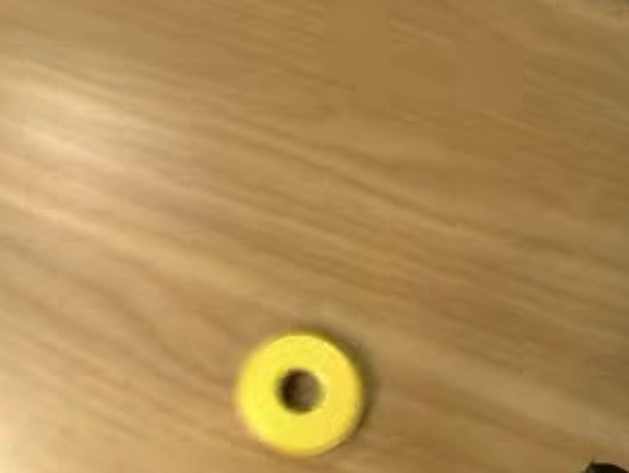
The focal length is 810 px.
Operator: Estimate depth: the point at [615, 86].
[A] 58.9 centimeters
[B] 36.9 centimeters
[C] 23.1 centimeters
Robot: B
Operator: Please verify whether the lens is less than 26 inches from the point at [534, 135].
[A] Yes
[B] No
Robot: A
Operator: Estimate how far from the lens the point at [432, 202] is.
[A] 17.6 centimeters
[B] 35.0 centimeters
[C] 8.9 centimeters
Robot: B
